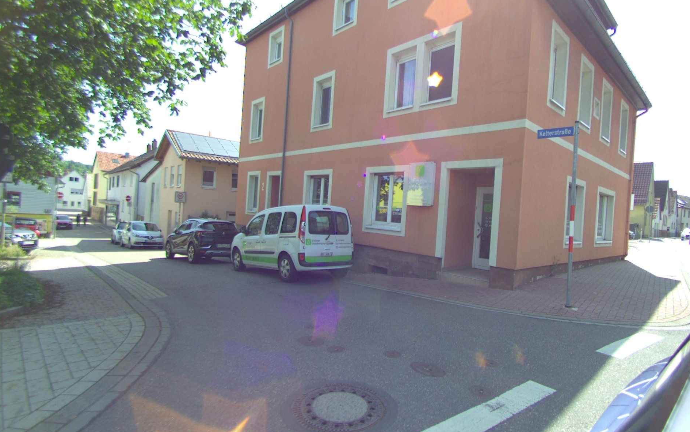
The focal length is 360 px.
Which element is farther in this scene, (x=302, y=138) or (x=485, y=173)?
(x=302, y=138)

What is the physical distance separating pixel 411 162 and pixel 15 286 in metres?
8.75

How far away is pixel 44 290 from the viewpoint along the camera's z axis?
285 inches

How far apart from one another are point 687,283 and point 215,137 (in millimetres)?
26086

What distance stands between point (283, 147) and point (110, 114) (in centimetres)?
514

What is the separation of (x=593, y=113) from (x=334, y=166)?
7177mm

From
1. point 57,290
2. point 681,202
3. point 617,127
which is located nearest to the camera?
point 57,290

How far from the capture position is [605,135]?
1080cm

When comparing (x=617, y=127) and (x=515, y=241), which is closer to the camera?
(x=515, y=241)

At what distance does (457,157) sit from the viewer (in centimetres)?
745

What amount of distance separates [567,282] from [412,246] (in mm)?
3301

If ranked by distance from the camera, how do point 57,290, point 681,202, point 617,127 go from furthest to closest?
point 681,202
point 617,127
point 57,290

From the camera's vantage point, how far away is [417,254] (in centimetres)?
814

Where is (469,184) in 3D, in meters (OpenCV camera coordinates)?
(3.00, -0.74, 8.74)

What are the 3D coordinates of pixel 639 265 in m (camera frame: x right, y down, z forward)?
(9.54, 1.54, 11.86)

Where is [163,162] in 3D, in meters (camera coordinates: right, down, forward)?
(-12.48, -3.50, 24.76)

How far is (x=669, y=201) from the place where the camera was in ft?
204

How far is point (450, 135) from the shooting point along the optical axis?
7.56 m

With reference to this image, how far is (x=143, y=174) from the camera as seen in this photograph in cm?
2973

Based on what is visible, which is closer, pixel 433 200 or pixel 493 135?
pixel 493 135

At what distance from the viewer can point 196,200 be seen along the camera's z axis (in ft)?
76.4

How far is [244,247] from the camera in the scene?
344 inches

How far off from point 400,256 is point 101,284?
22.2 ft
